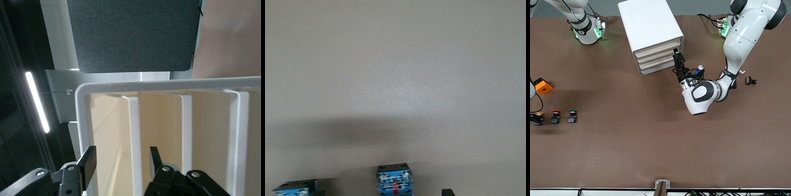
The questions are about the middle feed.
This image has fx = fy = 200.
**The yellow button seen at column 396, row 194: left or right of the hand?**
right

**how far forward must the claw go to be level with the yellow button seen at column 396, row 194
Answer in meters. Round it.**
0.03

